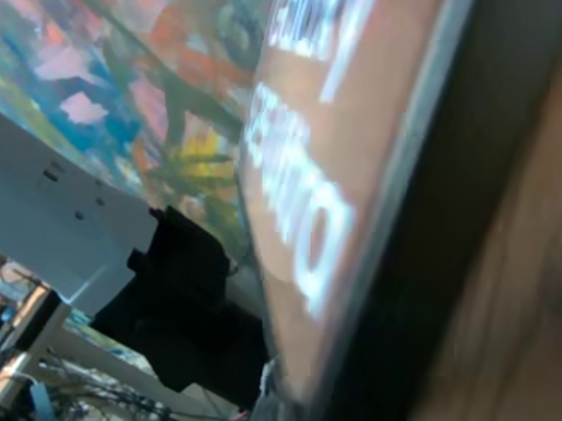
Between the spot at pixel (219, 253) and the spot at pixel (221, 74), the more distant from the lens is the spot at pixel (221, 74).
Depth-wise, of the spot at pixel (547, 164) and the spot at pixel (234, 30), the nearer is the spot at pixel (547, 164).
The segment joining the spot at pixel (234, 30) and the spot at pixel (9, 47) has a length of 61 cm.
